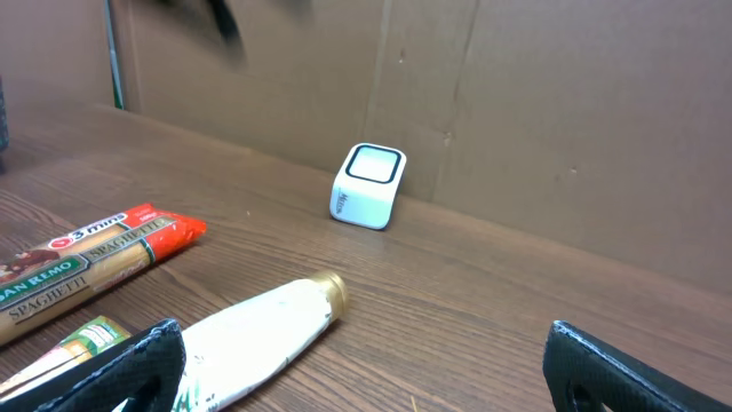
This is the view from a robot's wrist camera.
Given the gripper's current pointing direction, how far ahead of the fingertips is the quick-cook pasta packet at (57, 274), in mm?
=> Approx. 191 millimetres.
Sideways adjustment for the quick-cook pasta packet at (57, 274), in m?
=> Around 0.265 metres to the left.
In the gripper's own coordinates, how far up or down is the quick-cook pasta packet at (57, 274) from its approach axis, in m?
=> Go 0.116 metres down.
